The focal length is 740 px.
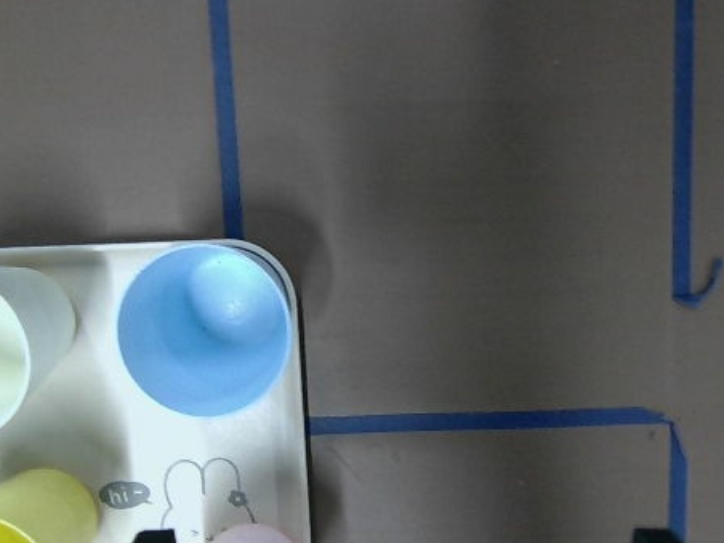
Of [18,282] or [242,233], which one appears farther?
[242,233]

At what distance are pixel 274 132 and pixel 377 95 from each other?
57mm

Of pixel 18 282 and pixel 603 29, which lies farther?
pixel 603 29

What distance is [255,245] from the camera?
0.39m

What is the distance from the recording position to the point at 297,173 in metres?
0.39

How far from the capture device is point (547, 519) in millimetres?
420

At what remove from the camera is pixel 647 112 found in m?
0.39

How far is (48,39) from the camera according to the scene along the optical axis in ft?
1.26

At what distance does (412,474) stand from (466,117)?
7.80 inches

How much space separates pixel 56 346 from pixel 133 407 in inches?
2.52

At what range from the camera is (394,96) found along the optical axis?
38.9cm

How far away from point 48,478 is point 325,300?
0.18 meters

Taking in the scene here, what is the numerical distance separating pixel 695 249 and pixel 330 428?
0.22m

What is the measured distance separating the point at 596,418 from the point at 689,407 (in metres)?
0.05

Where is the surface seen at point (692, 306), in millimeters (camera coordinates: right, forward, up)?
(179, 405, -19)

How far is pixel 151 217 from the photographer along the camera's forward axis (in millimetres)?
396

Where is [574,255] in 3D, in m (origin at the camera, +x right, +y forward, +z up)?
(0.114, 0.401, 0.009)

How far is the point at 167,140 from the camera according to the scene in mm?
390

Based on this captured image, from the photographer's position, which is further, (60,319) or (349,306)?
(349,306)

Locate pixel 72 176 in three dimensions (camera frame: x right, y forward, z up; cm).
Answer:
(-15.3, 39.2, 5.0)

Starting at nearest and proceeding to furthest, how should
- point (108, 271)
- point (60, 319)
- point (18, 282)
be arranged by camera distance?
1. point (18, 282)
2. point (60, 319)
3. point (108, 271)

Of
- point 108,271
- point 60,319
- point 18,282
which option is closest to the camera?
point 18,282

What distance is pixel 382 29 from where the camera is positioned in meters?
0.39
